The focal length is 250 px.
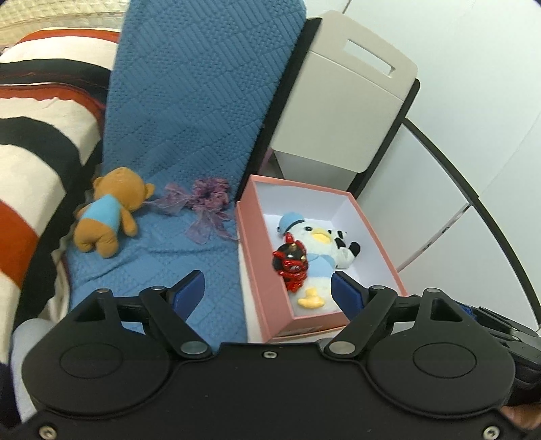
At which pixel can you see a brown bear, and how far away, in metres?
[108, 214], 0.410 metres

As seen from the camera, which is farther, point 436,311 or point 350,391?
point 436,311

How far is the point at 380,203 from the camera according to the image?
68.5cm

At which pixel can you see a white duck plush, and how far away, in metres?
[317, 243], 0.510 metres

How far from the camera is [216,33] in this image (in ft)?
1.139

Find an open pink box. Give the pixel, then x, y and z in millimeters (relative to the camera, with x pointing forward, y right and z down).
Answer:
(256, 267), at (478, -27, 99)

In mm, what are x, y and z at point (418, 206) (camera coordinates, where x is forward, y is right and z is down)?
(569, 378, -23)

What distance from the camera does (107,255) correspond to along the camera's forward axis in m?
0.411

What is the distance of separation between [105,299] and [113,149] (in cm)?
48.8

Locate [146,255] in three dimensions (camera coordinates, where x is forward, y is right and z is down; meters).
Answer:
(0.465, -0.250, 0.079)

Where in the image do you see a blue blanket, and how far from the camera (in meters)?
(188, 101), 0.429 meters

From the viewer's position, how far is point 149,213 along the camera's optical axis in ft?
1.718

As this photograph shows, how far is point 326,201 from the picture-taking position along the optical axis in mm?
690

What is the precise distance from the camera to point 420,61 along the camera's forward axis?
0.543 metres

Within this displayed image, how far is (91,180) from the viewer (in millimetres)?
476

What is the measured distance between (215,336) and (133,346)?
1.356 feet

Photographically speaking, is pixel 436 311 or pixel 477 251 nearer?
pixel 436 311

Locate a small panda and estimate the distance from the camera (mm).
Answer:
(346, 248), 629 mm

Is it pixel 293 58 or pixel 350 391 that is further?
pixel 293 58

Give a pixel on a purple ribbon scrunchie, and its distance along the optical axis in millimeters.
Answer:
[206, 200], 566 millimeters

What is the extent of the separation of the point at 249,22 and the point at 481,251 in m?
0.648

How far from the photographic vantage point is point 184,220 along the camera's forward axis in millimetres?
551

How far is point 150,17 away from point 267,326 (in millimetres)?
585
